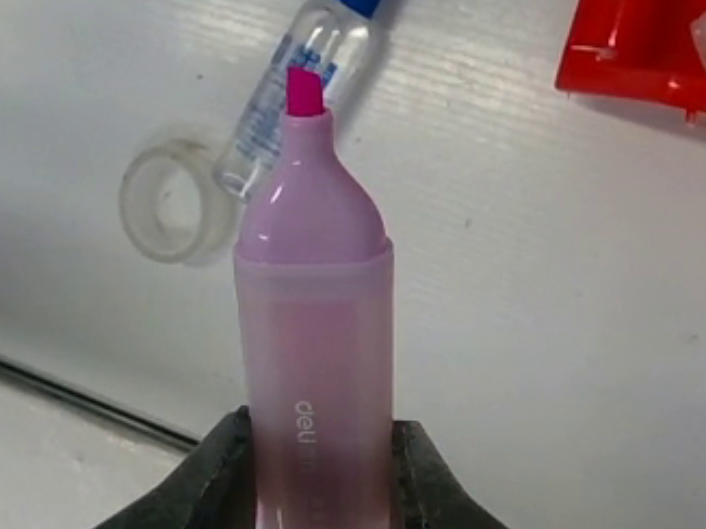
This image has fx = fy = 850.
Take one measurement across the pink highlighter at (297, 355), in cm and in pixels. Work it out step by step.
True span ~ 2.4 cm
Edges: (243, 355), (390, 355)
Span in the image = 390 - 243 = 147 px
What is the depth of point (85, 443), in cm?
43.5
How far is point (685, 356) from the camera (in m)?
0.334
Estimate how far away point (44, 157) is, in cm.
42.6
